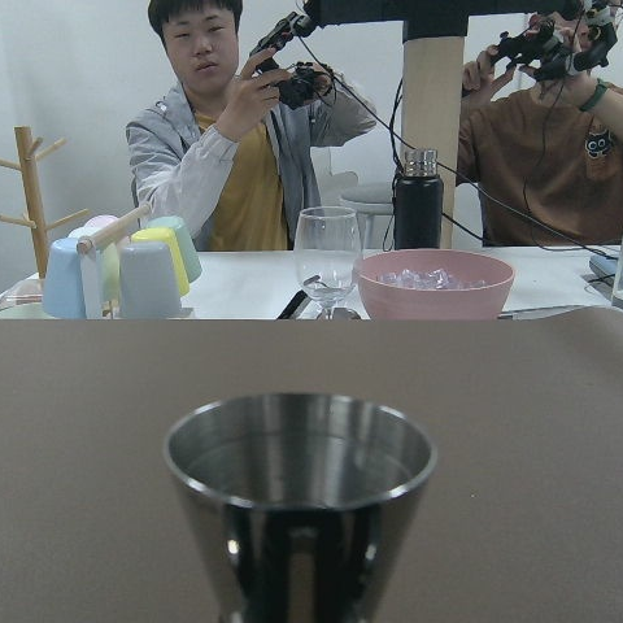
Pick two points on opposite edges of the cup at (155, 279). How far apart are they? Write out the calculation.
Real size ≈ 6.5 cm
Endpoints: (120, 279), (177, 279)
Apparent size = 177 - 120 = 57 px
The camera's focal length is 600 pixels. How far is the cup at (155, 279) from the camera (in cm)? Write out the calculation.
Distance from the camera = focal length · real size / apparent size = 600 · 6.5 / 57 = 68.4 cm
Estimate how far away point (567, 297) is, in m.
0.927
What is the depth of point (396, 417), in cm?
22.3
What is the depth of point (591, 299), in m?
0.915
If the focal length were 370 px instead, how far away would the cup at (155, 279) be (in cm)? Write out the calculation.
Distance from the camera = focal length · real size / apparent size = 370 · 6.5 / 57 = 42.2 cm
